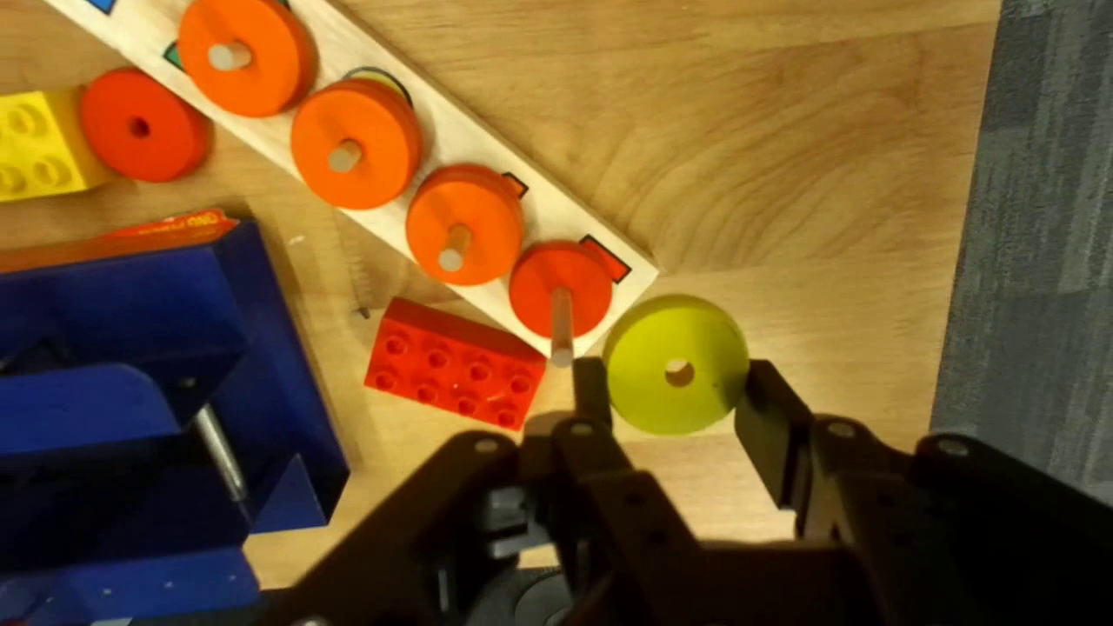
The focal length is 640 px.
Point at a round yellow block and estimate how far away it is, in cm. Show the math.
Location: (674, 333)
Endpoints: (666, 297), (688, 433)
Size in the image = sqrt((688 - 666)^2 + (433 - 297)^2) = 138 px
Physical size ≈ 3.6 cm
Distance = focal length * physical size / size in the image = 640 * 3.6 / 138 = 16.7 cm
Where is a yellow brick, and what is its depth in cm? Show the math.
Location: (52, 166)
Endpoints: (44, 91), (56, 194)
Size in the image = sqrt((56 - 44)^2 + (194 - 91)^2) = 104 px
Physical size ≈ 3.2 cm
Distance = focal length * physical size / size in the image = 640 * 3.2 / 104 = 19.7 cm
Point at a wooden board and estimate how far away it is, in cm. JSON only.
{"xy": [133, 24], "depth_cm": 19.5}
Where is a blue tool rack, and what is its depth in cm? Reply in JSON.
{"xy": [149, 336], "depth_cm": 22.0}
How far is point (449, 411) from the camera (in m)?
0.25
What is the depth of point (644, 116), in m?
0.22
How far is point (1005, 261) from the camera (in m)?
1.19
